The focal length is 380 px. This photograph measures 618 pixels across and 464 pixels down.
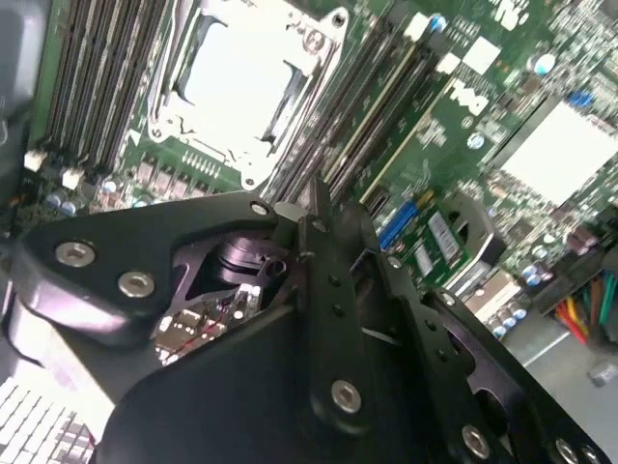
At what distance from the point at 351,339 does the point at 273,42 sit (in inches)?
5.80

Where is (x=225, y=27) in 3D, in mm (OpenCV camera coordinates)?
(-37, -91, 172)

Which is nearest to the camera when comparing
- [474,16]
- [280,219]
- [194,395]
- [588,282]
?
[194,395]

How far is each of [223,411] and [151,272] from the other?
1.18 inches

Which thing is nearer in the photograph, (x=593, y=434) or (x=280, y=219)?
(x=280, y=219)

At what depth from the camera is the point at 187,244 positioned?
0.088 metres

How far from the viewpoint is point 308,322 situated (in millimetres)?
80

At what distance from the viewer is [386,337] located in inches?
3.86

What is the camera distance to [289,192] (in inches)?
8.71

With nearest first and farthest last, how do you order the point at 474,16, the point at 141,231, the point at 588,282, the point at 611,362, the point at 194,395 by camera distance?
the point at 194,395 < the point at 141,231 < the point at 474,16 < the point at 611,362 < the point at 588,282

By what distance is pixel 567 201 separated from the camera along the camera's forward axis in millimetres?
218

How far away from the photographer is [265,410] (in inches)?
2.48

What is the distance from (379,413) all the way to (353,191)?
15.7cm

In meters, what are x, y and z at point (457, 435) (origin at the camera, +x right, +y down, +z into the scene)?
(0.026, 0.036, 0.066)

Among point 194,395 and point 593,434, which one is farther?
point 593,434

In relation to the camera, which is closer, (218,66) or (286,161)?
(218,66)

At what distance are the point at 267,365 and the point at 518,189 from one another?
19.8 cm

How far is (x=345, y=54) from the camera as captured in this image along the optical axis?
18.1 cm

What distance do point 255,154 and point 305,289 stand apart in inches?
5.07

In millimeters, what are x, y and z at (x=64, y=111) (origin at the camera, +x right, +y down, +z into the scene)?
(-128, -62, 200)

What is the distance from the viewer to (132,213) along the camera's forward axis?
8.7 centimetres

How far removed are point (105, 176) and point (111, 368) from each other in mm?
181

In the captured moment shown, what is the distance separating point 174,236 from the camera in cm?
8.6
